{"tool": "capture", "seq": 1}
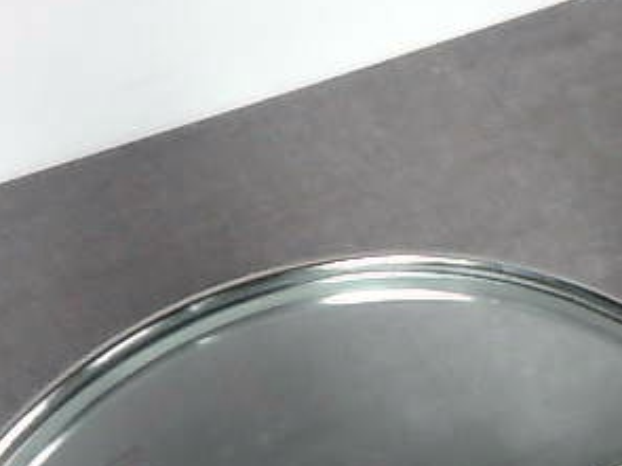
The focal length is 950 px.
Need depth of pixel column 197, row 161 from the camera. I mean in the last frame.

Maybe 0.570 meters.

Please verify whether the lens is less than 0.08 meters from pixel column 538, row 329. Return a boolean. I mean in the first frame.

False

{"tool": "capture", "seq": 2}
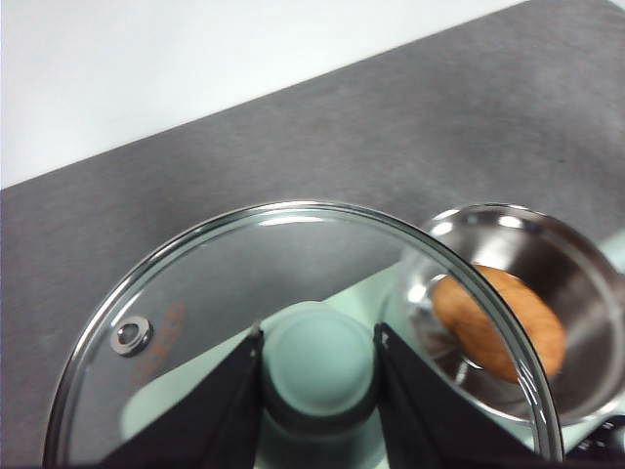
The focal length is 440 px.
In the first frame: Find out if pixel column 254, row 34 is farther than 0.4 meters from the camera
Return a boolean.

True

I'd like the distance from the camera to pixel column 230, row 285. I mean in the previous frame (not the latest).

It's about 0.178 meters away.

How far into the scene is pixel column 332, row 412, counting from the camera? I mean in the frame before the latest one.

About 0.172 meters from the camera.

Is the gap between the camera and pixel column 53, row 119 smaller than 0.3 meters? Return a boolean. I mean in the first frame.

False

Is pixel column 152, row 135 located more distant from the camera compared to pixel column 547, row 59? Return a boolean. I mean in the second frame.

False

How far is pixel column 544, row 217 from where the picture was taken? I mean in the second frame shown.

Estimated at 0.332 meters.

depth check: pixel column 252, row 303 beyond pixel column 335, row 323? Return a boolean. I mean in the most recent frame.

True

